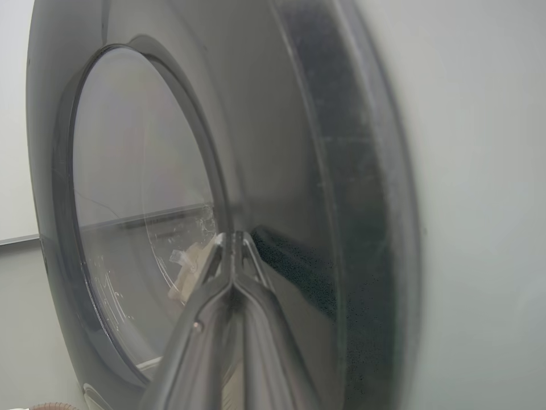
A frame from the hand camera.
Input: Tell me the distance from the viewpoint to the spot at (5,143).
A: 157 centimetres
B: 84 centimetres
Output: B: 84 centimetres
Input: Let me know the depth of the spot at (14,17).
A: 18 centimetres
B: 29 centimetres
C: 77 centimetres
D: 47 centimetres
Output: C: 77 centimetres
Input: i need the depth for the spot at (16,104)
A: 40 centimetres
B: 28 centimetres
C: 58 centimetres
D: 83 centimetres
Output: D: 83 centimetres
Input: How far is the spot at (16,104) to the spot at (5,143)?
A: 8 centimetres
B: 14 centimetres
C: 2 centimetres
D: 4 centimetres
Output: B: 14 centimetres
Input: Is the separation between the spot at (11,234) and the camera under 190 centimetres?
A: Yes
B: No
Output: A: Yes
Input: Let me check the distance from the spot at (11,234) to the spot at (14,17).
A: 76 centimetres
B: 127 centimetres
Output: A: 76 centimetres
